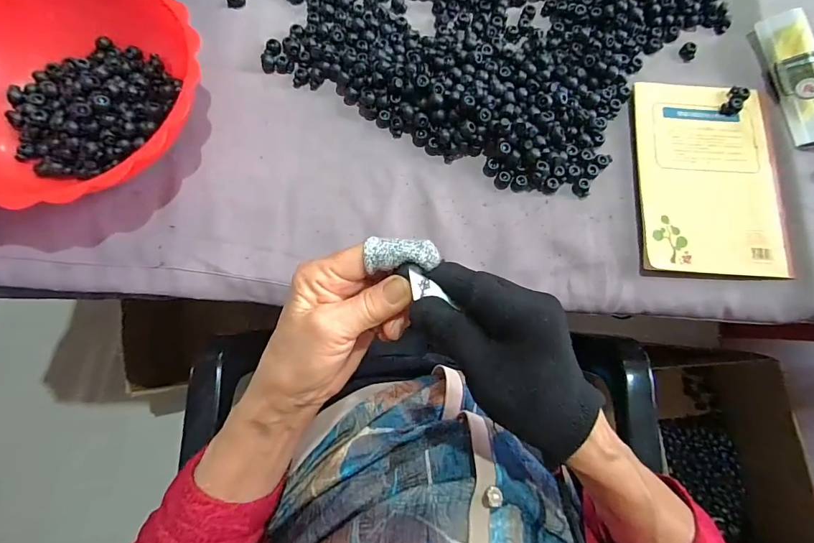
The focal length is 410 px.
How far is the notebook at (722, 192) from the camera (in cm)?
42.0
